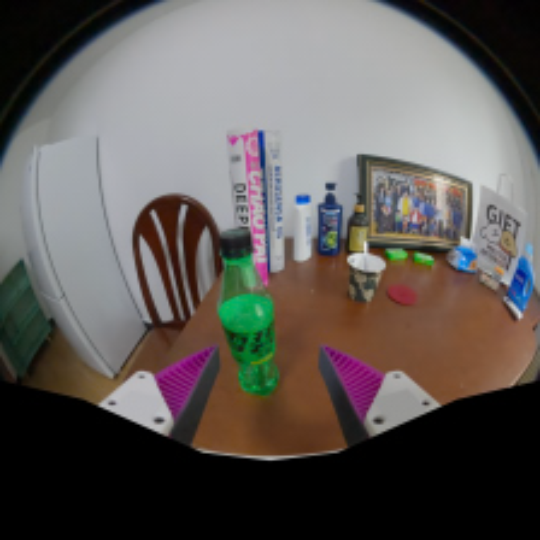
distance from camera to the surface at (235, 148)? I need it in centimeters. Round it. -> 38 cm
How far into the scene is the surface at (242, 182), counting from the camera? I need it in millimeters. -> 419 mm
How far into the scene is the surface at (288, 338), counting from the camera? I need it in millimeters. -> 395 mm
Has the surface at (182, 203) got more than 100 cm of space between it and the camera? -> No
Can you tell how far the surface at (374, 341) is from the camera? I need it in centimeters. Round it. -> 36 cm
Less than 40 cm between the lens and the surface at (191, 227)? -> No
